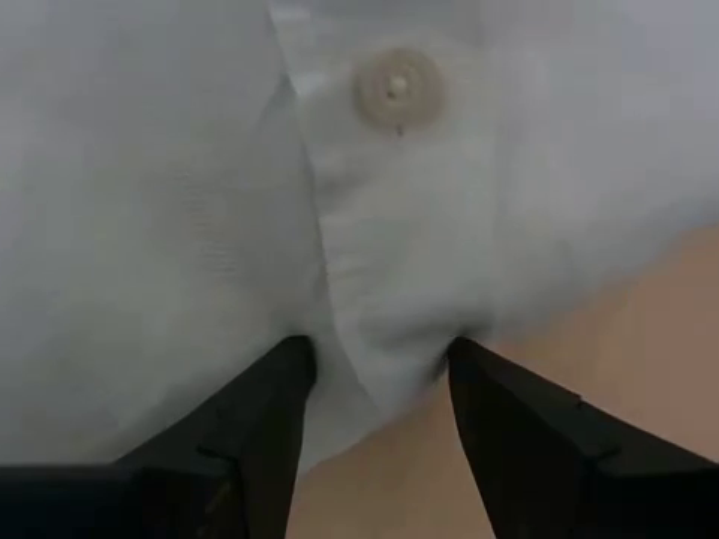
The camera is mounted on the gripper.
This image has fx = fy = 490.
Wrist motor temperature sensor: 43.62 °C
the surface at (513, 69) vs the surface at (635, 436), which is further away the surface at (513, 69)
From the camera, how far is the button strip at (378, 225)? 10.9 centimeters
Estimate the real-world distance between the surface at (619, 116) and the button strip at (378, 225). 6.4 centimeters
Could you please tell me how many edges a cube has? 12 edges
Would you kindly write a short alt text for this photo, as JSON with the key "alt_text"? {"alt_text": "Blurry close-up of two dark gripper fingers over pale grey fabric on a tan surface"}
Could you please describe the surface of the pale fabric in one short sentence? The fabric is mostly plain, with soft creases and a folded strip running along it.
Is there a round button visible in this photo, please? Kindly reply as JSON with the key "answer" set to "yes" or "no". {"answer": "yes"}
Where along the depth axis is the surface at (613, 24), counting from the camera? 11.5 centimeters
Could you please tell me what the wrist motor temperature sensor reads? 43.62 °C
